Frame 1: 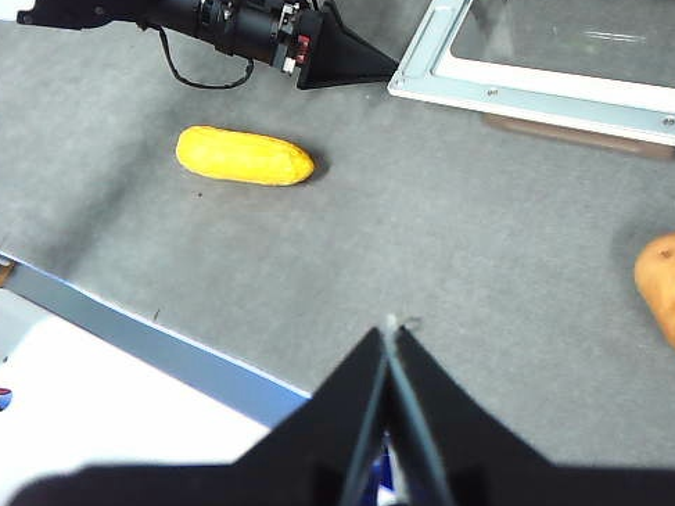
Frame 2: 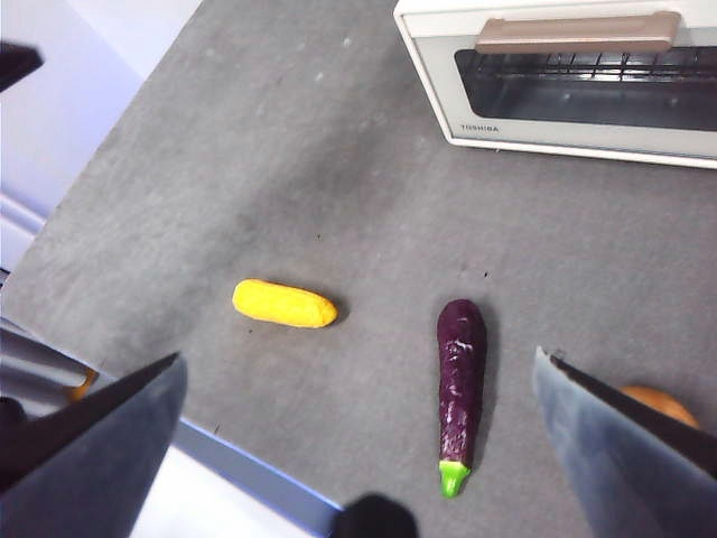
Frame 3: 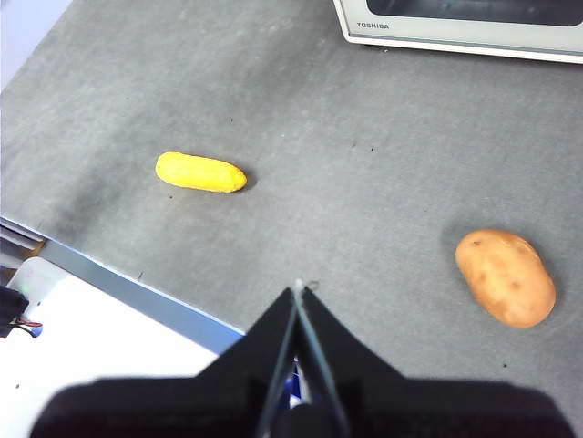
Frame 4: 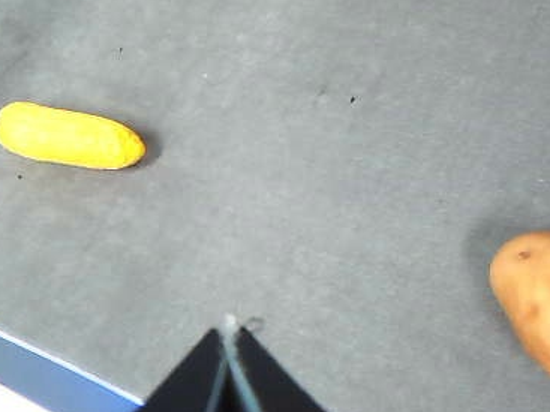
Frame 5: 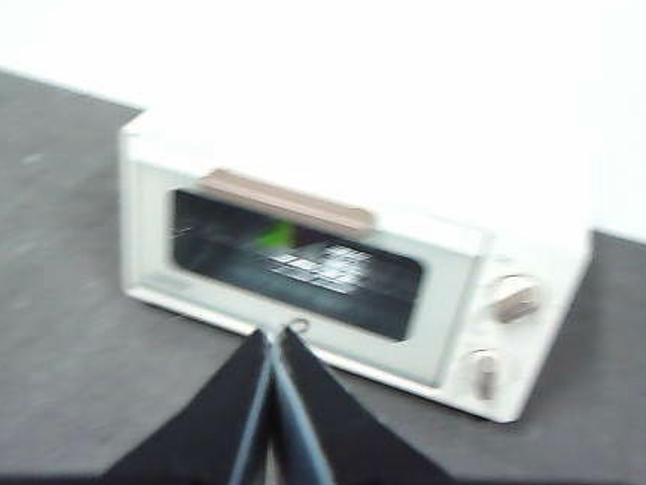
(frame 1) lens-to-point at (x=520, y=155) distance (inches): 18.3
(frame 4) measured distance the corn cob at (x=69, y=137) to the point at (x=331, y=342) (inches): 9.8
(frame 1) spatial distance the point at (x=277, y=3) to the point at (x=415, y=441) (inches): 16.1
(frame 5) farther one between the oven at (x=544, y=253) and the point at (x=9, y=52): point at (x=9, y=52)
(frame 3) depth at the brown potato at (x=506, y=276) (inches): 13.3
